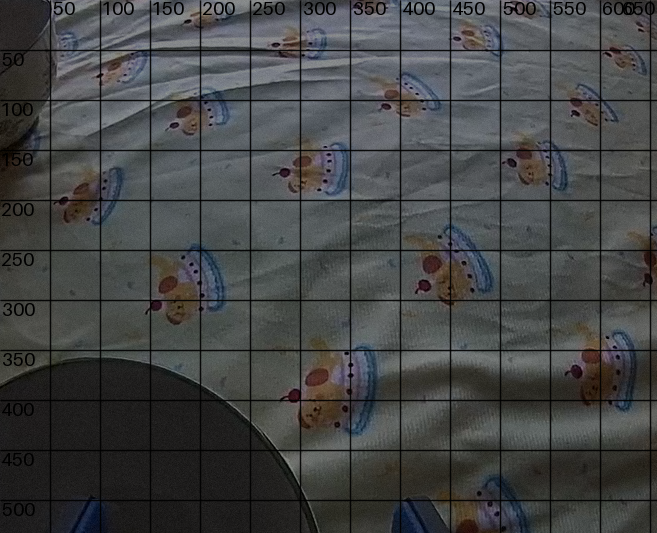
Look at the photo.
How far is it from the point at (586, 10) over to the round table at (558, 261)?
Roughly 26.8 cm.
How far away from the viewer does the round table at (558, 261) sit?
That's 23.6 cm.
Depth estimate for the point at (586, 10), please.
I'd say 36.6 cm.
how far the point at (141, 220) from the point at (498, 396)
Just about 18.3 cm.
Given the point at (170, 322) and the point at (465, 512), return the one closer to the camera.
The point at (465, 512), it seems.
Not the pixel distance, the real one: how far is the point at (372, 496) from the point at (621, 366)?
It's about 12.3 cm.
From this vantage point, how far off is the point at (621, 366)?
20.6 cm from the camera.
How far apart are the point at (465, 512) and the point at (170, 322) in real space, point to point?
Best guess: 14.4 cm.
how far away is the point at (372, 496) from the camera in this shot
The depth is 18.2 cm.
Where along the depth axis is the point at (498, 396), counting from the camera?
It's about 20.1 cm away.
